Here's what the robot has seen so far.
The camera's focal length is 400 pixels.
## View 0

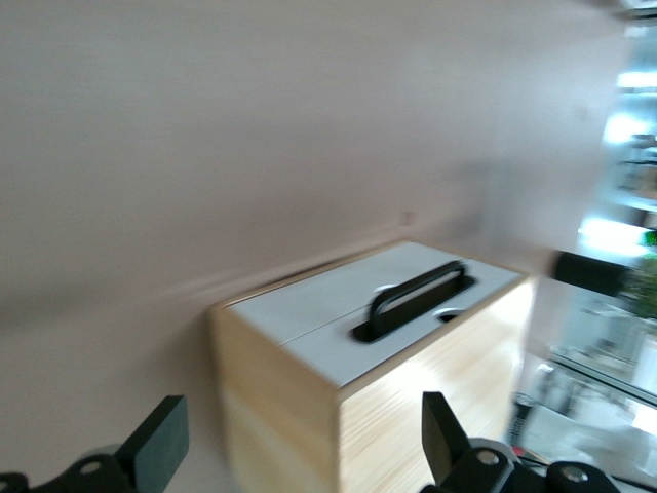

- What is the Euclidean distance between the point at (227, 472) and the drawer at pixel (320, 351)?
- 290 mm
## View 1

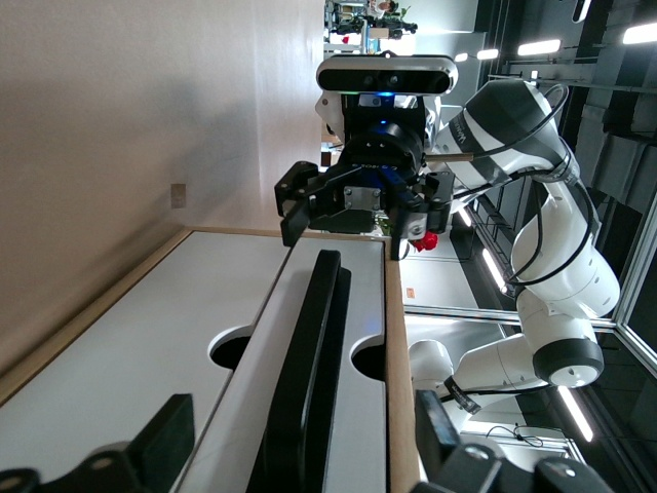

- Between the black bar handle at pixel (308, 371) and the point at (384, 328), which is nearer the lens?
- the black bar handle at pixel (308, 371)
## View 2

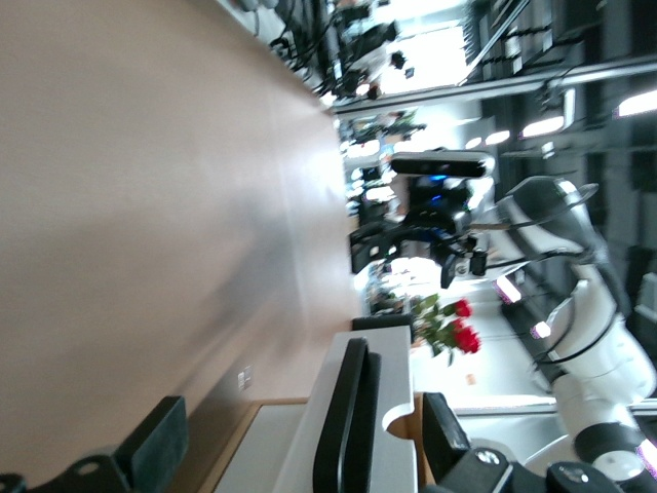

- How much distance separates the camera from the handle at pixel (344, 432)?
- 236 mm
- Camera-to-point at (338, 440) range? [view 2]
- 231 mm
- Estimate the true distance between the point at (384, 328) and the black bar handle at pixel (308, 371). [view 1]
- 93 mm
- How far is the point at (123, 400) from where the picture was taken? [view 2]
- 277 mm
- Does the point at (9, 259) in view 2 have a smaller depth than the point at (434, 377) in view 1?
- yes
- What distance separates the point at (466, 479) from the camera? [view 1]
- 95 mm
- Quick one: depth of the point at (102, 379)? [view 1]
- 212 mm
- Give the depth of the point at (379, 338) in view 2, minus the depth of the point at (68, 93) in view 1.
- 162 mm
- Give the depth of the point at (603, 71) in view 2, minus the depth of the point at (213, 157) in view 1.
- 810 mm
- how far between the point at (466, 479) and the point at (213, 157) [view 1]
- 435 mm
